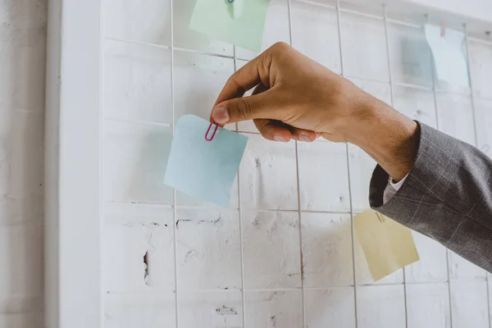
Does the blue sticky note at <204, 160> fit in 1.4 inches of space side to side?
No
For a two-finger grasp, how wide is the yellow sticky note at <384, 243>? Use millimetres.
Somewhere near 79 millimetres.
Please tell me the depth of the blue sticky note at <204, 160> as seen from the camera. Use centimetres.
I'd say 93.2 centimetres.
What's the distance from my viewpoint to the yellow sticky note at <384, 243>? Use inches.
Close to 41.1 inches.
